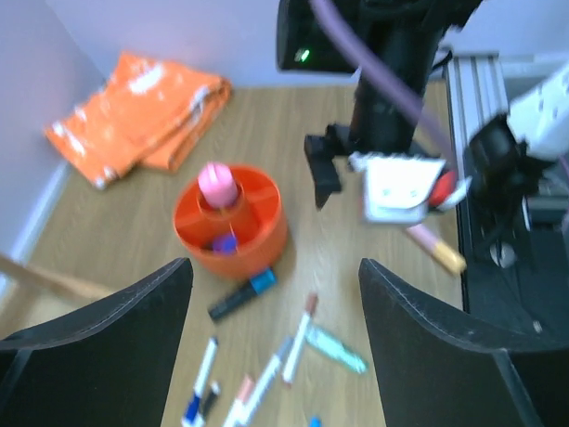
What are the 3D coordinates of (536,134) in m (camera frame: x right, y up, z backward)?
(0.266, 0.084, -0.377)

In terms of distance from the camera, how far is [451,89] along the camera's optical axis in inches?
25.81

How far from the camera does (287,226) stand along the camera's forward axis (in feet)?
1.876

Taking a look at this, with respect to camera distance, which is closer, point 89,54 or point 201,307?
point 201,307

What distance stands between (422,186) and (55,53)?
2.561ft

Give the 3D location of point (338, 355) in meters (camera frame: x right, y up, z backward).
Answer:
(0.068, -0.178, -0.451)

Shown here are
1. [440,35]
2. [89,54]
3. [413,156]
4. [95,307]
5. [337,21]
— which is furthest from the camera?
[89,54]

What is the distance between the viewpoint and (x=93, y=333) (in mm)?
77

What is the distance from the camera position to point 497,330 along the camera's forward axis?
7.6 cm

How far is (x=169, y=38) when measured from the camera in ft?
2.403

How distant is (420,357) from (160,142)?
0.678 metres

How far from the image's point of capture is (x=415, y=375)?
8.4 cm

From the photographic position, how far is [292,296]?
51.3 centimetres

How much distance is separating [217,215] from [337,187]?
20.1cm

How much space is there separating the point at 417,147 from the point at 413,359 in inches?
10.71

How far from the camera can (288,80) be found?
757 millimetres

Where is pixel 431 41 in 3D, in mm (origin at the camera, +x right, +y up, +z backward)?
(108, 127, -266)

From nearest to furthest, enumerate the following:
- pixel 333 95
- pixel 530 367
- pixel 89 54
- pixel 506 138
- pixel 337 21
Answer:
pixel 530 367
pixel 337 21
pixel 506 138
pixel 333 95
pixel 89 54

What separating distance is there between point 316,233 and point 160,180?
311mm

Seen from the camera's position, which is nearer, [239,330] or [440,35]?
[440,35]

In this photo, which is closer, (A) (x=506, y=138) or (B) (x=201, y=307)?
(A) (x=506, y=138)

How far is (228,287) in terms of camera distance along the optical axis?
53.8 centimetres

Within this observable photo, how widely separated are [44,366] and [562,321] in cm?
54.2
